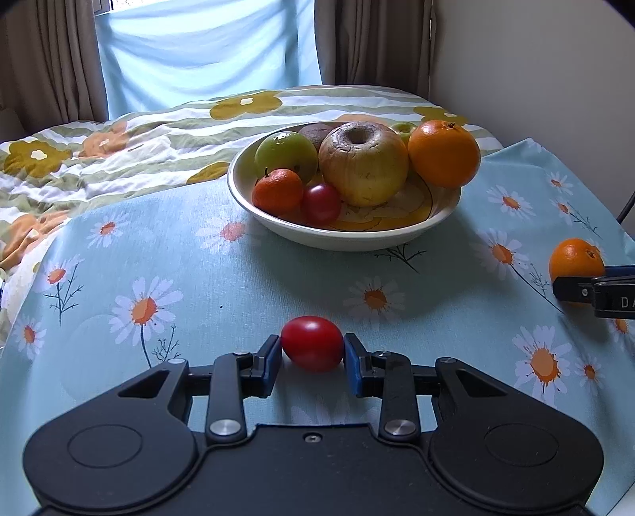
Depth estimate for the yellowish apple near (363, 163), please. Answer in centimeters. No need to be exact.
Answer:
20 cm
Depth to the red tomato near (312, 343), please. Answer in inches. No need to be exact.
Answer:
5 in
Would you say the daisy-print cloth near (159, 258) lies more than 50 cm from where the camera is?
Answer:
no
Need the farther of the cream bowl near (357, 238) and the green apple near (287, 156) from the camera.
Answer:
the green apple
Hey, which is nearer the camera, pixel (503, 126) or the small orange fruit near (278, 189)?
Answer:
the small orange fruit near (278, 189)
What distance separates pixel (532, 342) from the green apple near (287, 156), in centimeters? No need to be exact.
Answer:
23 cm
